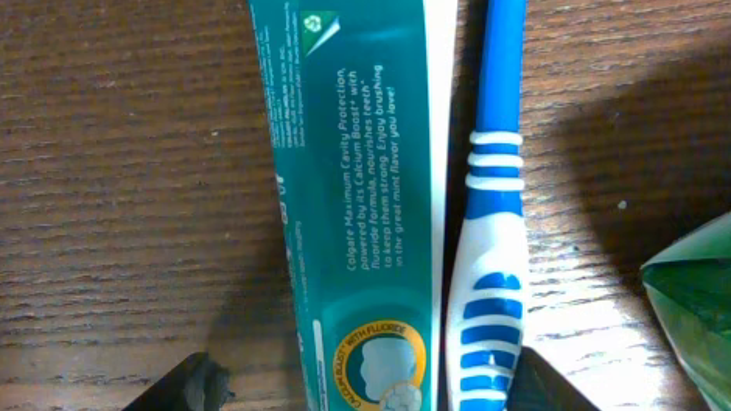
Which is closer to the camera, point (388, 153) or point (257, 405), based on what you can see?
point (388, 153)

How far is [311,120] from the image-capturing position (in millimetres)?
74

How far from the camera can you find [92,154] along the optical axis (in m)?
0.085

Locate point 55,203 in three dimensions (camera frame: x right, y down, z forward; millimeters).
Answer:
(-55, 0, 87)

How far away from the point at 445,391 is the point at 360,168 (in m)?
0.045

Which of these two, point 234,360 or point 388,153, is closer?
point 388,153

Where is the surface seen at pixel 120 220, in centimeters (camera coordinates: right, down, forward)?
(-4.4, 0.3, 8.8)

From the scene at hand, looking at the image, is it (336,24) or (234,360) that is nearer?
(336,24)

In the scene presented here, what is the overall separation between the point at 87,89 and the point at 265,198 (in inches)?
1.38

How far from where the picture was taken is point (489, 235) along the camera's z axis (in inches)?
3.21

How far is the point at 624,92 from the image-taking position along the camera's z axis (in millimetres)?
89

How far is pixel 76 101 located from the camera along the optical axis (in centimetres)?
8.3

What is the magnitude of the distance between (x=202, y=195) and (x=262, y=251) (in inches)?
0.57

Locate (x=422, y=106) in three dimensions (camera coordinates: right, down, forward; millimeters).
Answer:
(8, -15, 75)

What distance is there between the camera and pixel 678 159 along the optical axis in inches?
3.64

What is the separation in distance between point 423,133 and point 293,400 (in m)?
0.059

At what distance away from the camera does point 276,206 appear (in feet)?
0.293

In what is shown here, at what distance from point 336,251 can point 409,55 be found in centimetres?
3.1

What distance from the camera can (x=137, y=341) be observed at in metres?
0.094

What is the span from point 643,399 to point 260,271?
0.081 metres

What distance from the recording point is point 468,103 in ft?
0.281
